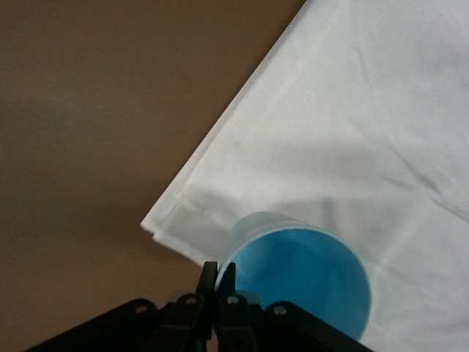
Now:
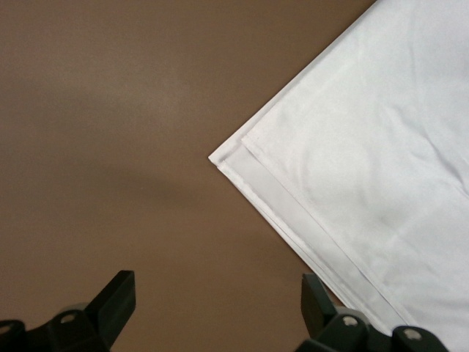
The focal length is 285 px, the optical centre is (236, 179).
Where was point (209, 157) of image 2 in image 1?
[142, 223]
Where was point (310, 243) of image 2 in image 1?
hidden
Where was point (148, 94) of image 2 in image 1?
[43, 161]
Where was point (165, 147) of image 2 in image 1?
[82, 223]
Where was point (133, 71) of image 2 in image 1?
[14, 135]
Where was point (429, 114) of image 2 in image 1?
[391, 123]
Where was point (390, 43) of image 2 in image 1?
[333, 47]
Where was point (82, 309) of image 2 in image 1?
on the gripper
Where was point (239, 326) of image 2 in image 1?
out of view
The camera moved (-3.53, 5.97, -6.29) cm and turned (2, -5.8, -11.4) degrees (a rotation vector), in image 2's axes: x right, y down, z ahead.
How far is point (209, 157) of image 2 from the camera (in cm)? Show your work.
Match in image 1: (142, 223)
Lens distortion: small
With the camera's turn undone = (142, 223) rotated by (-2, 5.8, 11.4) degrees = (165, 216)
Shift in y = 216 − 157 = 59 px
Pixels from centre = 216 − 179 = 37 px
Depth = (focal length × move down − pixels from centre × move ahead) ÷ shift = (285 × 5.97 − 37 × (-6.29)) ÷ 59 = (1701.45 − (-232.73)) ÷ 59 = 1934.18 ÷ 59 = 32.8 cm
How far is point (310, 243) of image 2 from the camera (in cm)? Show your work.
Match in image 1: hidden, so can't triangulate
Depth by eye ≈ 32.5 cm
